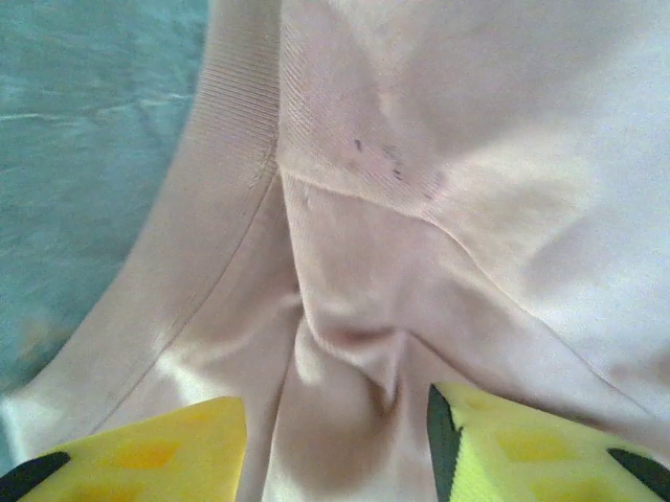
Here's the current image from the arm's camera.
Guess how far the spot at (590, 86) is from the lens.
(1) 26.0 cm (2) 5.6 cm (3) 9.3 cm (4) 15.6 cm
3
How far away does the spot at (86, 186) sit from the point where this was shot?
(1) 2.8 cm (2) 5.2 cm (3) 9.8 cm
3
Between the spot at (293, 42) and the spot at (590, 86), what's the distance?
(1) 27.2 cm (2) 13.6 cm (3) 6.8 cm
3
